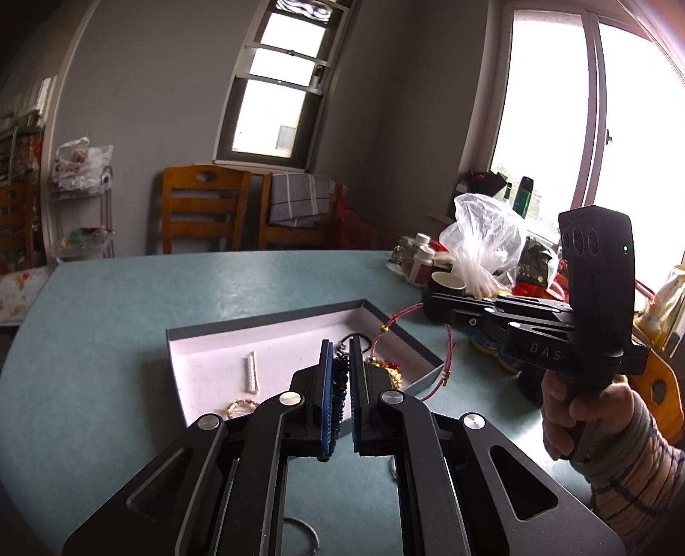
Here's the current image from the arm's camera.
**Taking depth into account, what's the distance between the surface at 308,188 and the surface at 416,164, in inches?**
21.7 inches

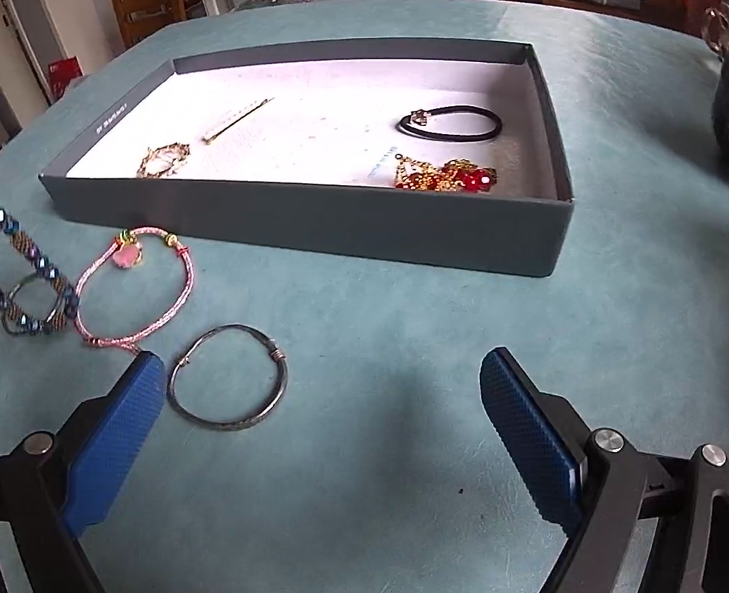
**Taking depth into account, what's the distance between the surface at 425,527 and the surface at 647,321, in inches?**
4.7 inches

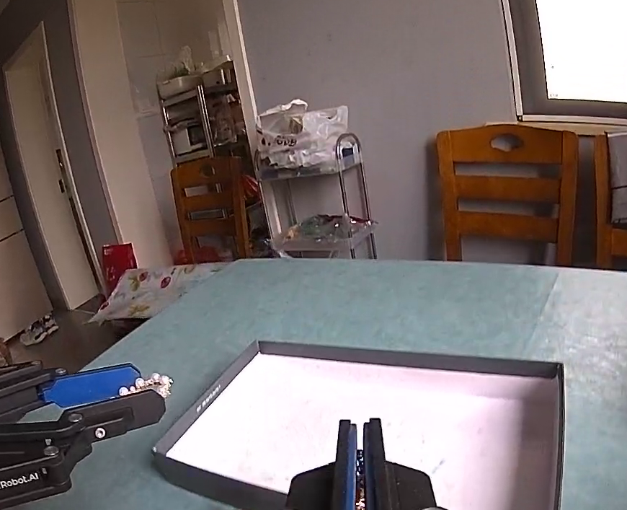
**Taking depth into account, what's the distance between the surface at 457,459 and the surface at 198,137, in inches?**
102.6 inches

